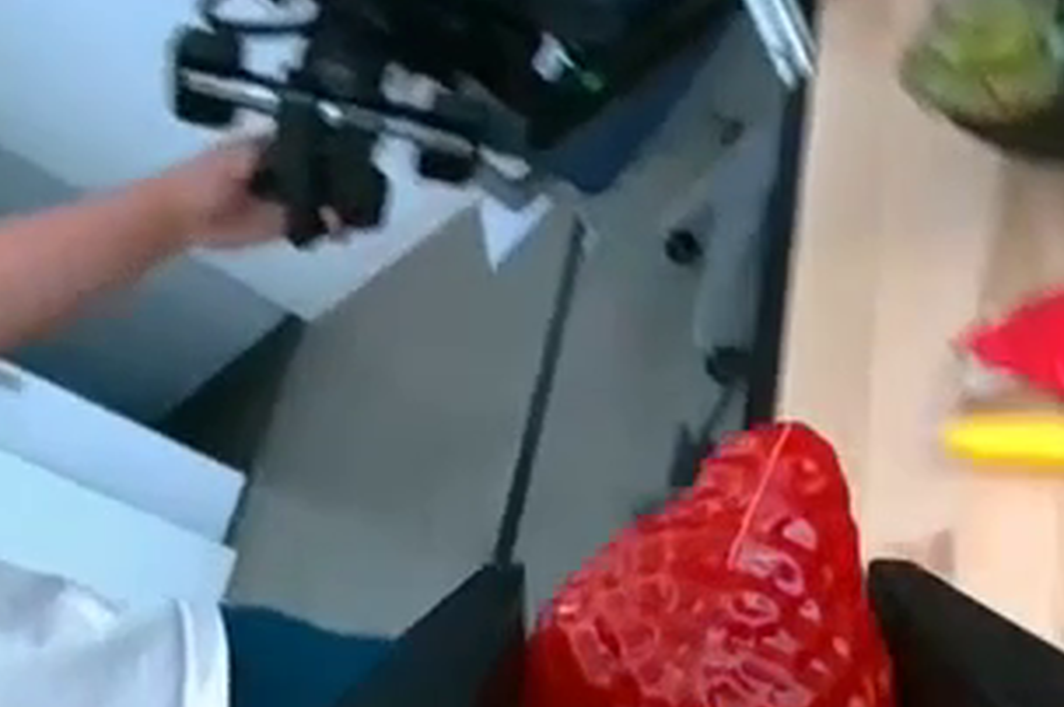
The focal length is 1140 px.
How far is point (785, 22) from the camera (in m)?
0.641
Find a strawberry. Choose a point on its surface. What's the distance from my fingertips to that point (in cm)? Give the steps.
Where the fingertips would meet: pixel (714, 610), depth ≈ 10.9 cm
Strawberry: pixel (708, 663), depth ≈ 8.5 cm
Ahead = object depth - fingertip depth = 8.5 - 10.9 = -2.4 cm
Right of the fingertips ≈ -0.3 cm
Down from the fingertips ≈ 0.0 cm
Distance = √(ahead² + right² + down²) = √((-2.4)² + (-0.3)² + 0.0²) = 2.4 cm
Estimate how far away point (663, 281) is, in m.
2.398
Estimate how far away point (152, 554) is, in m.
3.617
